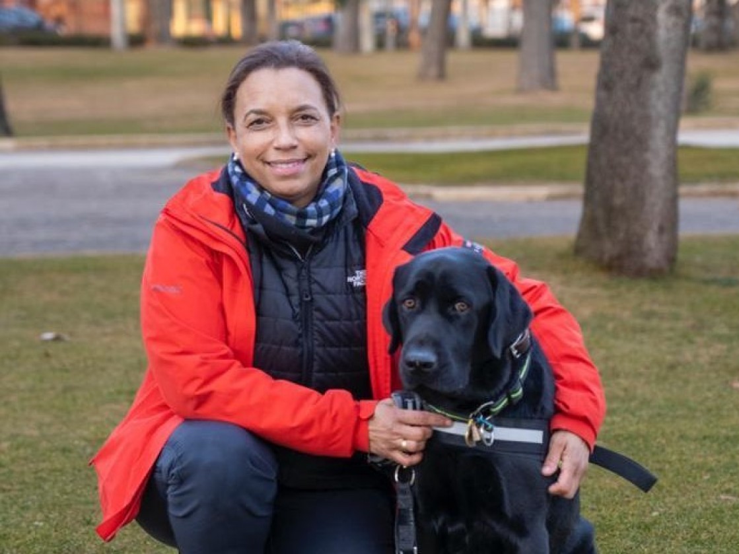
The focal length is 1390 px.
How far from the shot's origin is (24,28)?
64379mm

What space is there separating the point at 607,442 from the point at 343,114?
96.8 inches

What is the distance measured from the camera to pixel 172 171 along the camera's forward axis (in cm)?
1969

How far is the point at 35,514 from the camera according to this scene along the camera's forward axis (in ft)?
16.7

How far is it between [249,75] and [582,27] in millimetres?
70515

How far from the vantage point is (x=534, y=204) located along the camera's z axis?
15.6 m

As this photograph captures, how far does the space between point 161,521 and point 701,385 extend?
12.4 ft

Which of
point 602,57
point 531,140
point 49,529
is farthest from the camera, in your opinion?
point 531,140

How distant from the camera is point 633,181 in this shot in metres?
9.50

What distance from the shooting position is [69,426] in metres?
6.29

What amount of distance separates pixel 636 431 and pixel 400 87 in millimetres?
34992

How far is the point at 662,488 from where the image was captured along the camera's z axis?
5.27 m

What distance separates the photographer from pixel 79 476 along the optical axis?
18.2ft

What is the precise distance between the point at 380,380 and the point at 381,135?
70.8ft

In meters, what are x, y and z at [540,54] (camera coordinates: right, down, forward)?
(4.51, -5.87, 36.59)

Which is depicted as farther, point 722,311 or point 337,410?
point 722,311

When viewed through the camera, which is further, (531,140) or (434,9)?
(434,9)

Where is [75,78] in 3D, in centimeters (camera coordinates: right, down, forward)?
(-913, -618, 4313)

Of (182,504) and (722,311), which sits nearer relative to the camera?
(182,504)

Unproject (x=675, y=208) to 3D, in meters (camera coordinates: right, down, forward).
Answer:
(2.12, -0.48, 9.64)

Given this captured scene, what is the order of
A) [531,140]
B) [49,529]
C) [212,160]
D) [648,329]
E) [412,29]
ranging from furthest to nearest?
[412,29] → [531,140] → [212,160] → [648,329] → [49,529]

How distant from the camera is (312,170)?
3772 mm

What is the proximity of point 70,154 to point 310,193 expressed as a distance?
20.0 meters
